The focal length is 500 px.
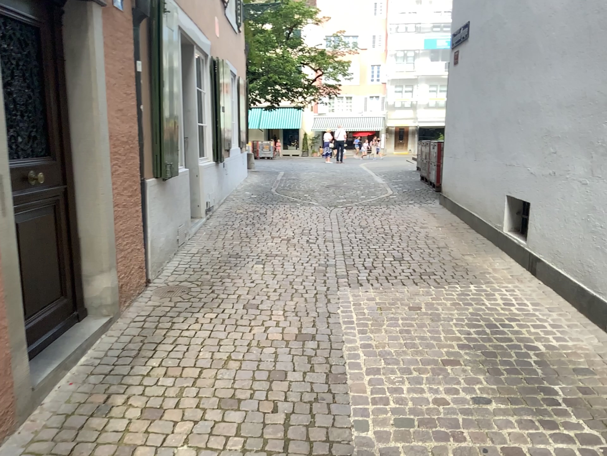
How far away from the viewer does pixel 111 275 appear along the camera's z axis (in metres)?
3.49

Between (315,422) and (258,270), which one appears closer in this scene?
(315,422)

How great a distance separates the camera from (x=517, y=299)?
3848 millimetres

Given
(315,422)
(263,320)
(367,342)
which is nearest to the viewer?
(315,422)

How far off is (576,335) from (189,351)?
2.45 metres

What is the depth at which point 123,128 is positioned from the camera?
3596 mm

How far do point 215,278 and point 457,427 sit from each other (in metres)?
2.61

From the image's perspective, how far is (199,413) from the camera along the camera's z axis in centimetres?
243

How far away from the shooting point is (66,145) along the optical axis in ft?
10.2

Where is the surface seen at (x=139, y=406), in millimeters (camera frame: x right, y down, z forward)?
(-779, 872, 2473)

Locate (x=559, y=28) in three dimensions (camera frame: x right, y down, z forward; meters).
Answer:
(2.07, -1.58, 3.99)

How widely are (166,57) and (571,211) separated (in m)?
3.59

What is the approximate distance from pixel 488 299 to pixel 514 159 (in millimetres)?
1736

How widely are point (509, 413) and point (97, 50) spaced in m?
3.16

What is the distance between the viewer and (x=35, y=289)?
272 cm

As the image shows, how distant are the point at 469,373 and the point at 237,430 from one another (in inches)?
52.2

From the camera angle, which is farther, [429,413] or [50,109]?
[50,109]

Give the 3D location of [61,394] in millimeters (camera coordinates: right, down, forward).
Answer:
(-1196, 837, 2543)

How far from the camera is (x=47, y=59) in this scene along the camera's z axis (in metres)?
2.91

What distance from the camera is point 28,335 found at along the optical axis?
8.30 feet

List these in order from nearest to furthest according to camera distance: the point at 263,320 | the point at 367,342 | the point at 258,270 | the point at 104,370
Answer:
1. the point at 104,370
2. the point at 367,342
3. the point at 263,320
4. the point at 258,270

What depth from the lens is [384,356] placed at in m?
3.01
